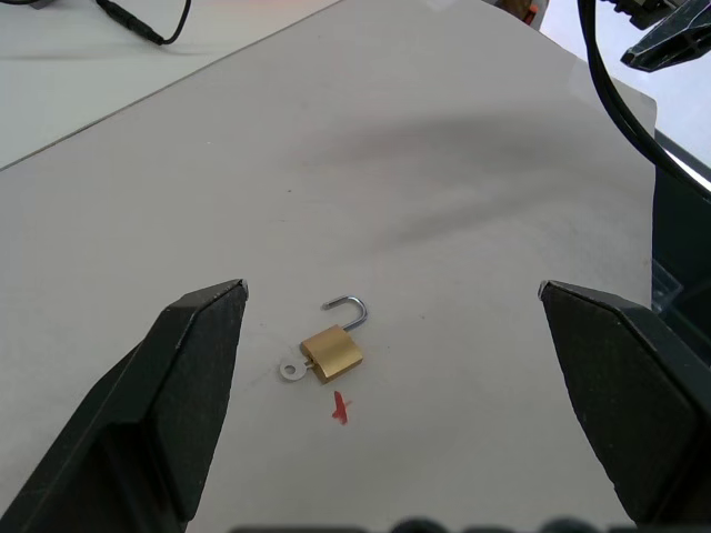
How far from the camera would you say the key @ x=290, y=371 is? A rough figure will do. 0.21 metres
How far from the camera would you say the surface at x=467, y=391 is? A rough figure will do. 0.23 metres
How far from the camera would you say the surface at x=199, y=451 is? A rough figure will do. 0.07 metres
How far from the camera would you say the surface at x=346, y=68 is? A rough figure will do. 0.40 metres
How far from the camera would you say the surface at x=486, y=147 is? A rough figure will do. 0.39 metres
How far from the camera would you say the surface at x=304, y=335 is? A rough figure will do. 0.23 metres
